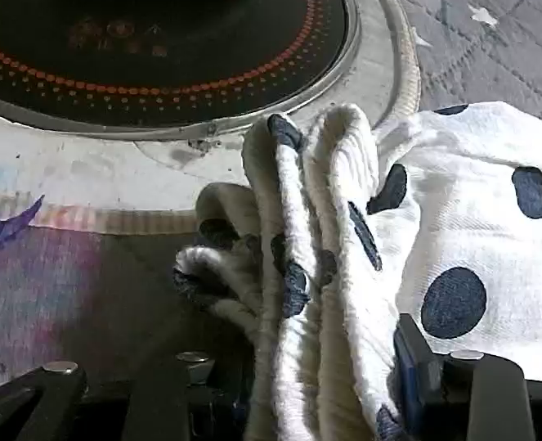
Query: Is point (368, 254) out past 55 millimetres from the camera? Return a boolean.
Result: True
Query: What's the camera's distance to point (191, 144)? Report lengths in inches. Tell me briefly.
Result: Measured from the camera, point (191, 144) is 8.6 inches away.
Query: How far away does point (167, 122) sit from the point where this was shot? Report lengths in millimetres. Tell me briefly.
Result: The range from the camera to point (167, 122) is 223 millimetres.
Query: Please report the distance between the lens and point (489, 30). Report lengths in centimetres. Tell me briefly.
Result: From the lens, point (489, 30) is about 33.0 centimetres away.
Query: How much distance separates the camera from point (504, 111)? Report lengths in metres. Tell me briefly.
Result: From the lens, point (504, 111) is about 0.202 metres away.
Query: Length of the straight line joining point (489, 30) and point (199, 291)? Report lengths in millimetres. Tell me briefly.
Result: The 3D distance between point (489, 30) and point (199, 291) comes to 257 millimetres.
